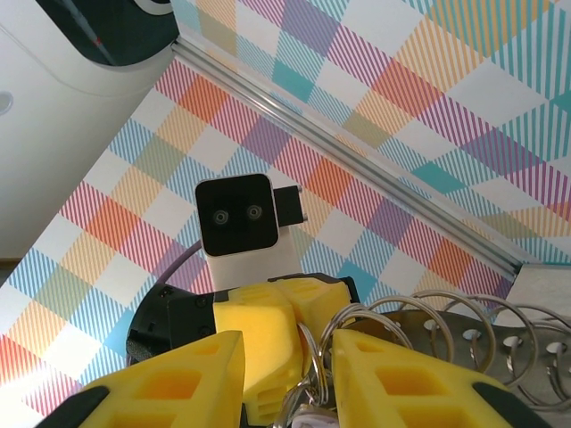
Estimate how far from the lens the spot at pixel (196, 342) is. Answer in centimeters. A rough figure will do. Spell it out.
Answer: eight centimetres
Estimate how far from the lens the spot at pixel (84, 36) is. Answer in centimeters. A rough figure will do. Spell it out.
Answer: one hundred ninety-six centimetres
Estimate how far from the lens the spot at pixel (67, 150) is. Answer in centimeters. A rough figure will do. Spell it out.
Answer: two hundred twenty-three centimetres
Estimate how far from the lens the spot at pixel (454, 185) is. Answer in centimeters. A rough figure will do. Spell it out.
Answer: sixty-nine centimetres
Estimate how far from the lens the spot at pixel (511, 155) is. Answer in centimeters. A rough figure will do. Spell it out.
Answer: fifty-two centimetres
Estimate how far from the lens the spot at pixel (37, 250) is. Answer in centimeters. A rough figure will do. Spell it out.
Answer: seventy-four centimetres
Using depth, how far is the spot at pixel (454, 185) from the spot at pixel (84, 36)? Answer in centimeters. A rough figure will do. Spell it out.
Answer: two hundred sixteen centimetres
